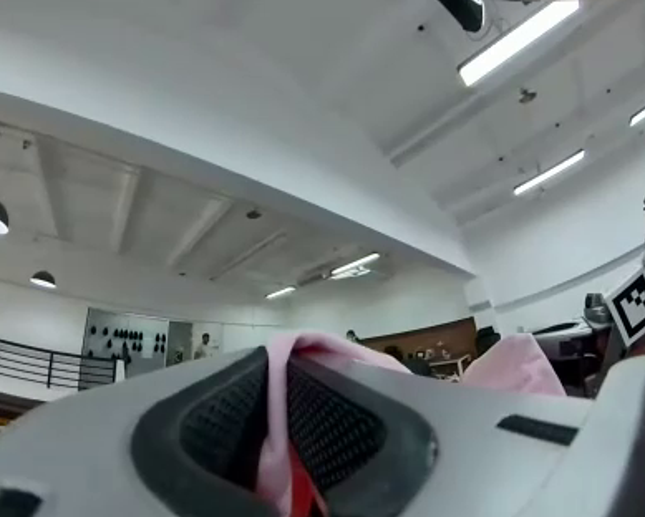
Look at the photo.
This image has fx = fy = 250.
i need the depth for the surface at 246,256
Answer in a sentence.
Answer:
From the lens, the surface at 246,256 is about 568.6 centimeters away.
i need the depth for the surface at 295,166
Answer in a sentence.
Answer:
From the lens, the surface at 295,166 is about 178.0 centimeters away.
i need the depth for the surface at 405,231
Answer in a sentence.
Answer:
From the lens, the surface at 405,231 is about 284.0 centimeters away.
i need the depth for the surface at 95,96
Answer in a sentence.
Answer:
From the lens, the surface at 95,96 is about 77.4 centimeters away.
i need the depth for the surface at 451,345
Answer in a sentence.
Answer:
From the lens, the surface at 451,345 is about 508.7 centimeters away.
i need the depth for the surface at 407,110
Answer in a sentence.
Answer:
From the lens, the surface at 407,110 is about 281.2 centimeters away.
